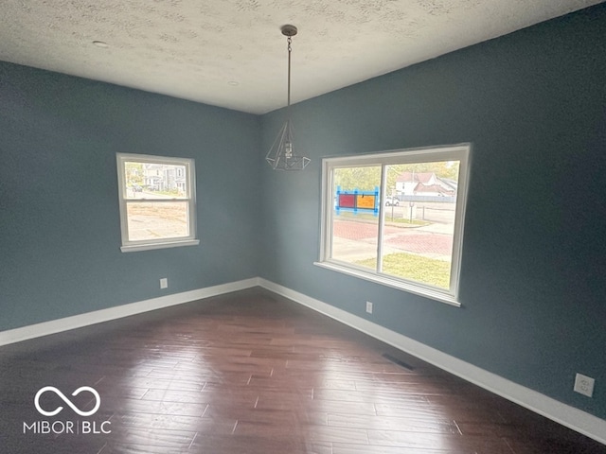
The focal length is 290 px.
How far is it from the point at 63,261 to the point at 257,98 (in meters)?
2.92

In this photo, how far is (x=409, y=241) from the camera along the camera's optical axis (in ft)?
9.53

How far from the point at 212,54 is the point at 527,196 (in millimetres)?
2745

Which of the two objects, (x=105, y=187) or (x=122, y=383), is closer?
(x=122, y=383)

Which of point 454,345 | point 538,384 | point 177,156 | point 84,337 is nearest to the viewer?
point 538,384

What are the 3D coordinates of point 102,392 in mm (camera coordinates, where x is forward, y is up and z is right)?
(2197, -1274, -1535)

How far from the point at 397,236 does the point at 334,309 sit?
125cm

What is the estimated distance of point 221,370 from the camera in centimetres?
251

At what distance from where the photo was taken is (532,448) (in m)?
1.77

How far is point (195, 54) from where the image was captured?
249cm

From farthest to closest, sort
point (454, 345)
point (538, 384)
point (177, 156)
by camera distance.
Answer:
point (177, 156), point (454, 345), point (538, 384)

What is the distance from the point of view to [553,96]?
1913mm

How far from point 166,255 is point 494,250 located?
3694 millimetres

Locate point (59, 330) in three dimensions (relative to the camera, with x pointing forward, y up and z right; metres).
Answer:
(3.13, -1.13, -2.66)

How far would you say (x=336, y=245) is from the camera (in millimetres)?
3688

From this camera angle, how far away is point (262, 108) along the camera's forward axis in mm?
4156

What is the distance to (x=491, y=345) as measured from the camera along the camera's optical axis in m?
2.28

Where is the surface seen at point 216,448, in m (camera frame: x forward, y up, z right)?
(1.73, -1.34, -0.52)

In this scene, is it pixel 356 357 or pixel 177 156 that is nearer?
pixel 356 357

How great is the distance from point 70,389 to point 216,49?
2957mm

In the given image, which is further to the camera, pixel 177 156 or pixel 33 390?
pixel 177 156

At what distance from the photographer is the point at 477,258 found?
233cm

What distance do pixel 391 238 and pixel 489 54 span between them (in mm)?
1749
